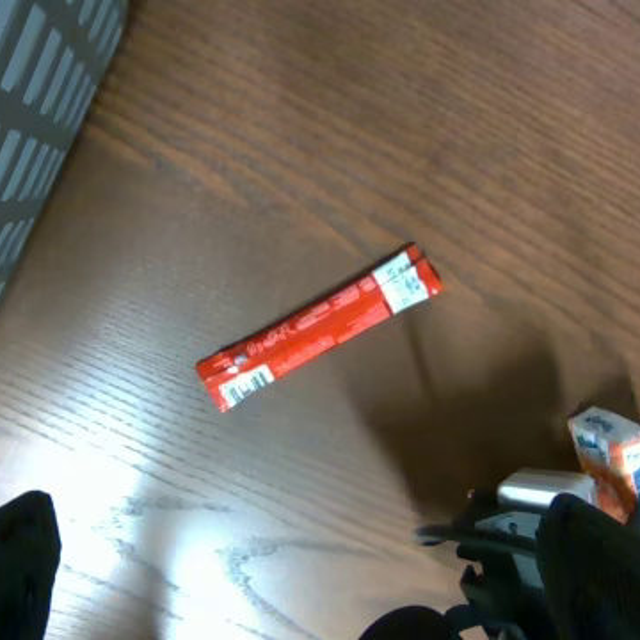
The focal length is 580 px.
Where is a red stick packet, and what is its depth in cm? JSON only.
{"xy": [393, 285], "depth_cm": 35.7}
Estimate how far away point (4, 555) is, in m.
0.081
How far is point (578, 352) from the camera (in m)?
0.385
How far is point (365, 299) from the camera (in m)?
0.356
